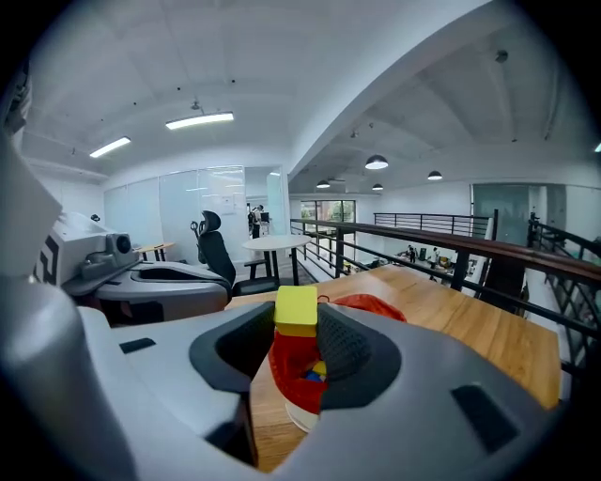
For this image, determine the depth of the point at <205, 283>. Roughly is fine.
=> The depth at the point at <205, 283> is 0.1 m.
For this image, determine the depth of the point at <353, 111>. Roughly is fine.
=> The depth at the point at <353, 111> is 1.1 m.
For this image, determine the depth of the point at <285, 164>. Roughly is fine.
=> The depth at the point at <285, 164> is 3.3 m.
